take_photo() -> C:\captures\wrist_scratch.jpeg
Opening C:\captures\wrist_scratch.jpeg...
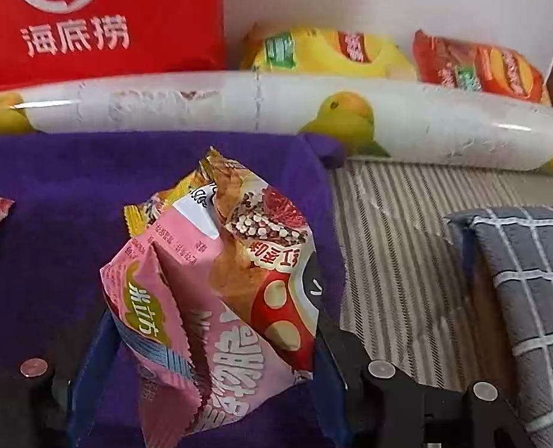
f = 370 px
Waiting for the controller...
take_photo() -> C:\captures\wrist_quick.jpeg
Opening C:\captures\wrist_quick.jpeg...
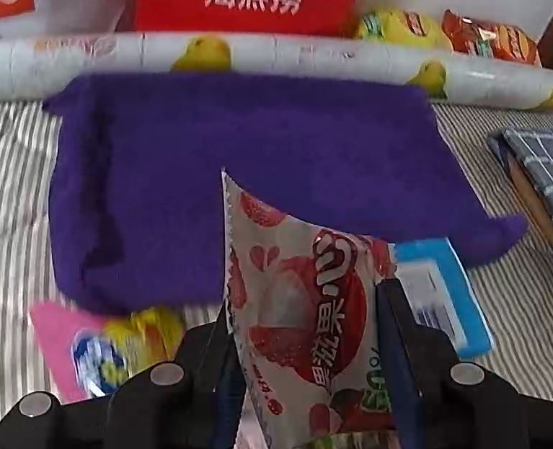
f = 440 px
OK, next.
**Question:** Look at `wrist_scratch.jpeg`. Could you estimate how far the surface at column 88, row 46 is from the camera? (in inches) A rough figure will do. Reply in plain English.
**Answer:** The photo places the surface at column 88, row 46 at a depth of 9 inches.

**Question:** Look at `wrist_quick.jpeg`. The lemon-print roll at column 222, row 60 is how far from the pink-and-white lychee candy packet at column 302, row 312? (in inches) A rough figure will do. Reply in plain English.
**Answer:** The pink-and-white lychee candy packet at column 302, row 312 and the lemon-print roll at column 222, row 60 sit about 13 inches from each other.

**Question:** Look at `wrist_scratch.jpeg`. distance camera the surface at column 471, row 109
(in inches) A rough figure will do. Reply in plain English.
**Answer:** The scene depth at the surface at column 471, row 109 is 10 inches.

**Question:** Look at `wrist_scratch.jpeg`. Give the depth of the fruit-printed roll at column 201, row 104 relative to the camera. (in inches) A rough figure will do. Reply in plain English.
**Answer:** The camera sees the fruit-printed roll at column 201, row 104 at a depth of 9 inches.

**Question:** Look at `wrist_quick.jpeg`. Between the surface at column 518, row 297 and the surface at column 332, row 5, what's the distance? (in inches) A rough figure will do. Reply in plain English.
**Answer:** In the real scene, the surface at column 518, row 297 and the surface at column 332, row 5 are separated by 13 inches, point to point.

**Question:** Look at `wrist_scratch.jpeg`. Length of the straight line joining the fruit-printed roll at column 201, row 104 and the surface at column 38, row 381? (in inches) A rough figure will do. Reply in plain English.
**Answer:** The estimated distance from the surface at column 38, row 381 to the fruit-printed roll at column 201, row 104 is 8 inches.

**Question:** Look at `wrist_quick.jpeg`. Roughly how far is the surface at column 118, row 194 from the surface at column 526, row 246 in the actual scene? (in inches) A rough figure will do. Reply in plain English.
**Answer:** The surface at column 118, row 194 and the surface at column 526, row 246 sit about 15 inches from each other.

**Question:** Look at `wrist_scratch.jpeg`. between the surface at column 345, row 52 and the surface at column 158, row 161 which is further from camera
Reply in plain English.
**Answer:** Of the pair the surface at column 345, row 52 and the surface at column 158, row 161, the one farther out is the surface at column 345, row 52.

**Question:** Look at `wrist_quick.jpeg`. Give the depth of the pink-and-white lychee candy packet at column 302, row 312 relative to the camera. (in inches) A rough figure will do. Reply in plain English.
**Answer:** The range from the camera to the pink-and-white lychee candy packet at column 302, row 312 is 4 inches.

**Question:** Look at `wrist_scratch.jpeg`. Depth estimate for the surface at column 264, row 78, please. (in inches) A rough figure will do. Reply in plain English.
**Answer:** The surface at column 264, row 78 sits 9 inches from the camera.

